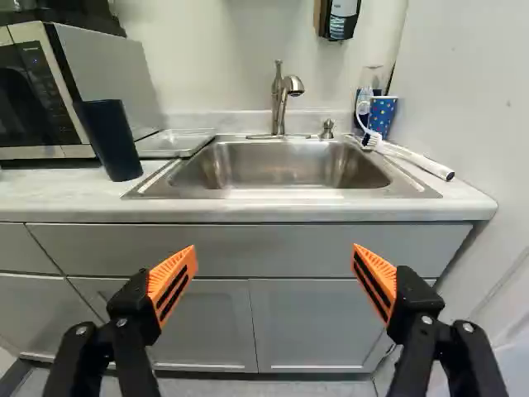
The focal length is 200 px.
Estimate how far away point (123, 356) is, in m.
0.09
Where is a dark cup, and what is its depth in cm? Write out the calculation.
Position in the image: (109, 132)
Edges: (97, 101), (123, 180)
Apparent span = √((123 − 97)² + (180 − 101)²) = 83 px
True span ≈ 16.8 cm
Distance = focal length × true span ÷ apparent span = 200 × 16.8 ÷ 83 = 40.5 cm
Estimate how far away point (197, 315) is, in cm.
52.2
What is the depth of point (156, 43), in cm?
72.5
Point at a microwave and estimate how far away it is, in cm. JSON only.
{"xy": [58, 66], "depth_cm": 40.6}
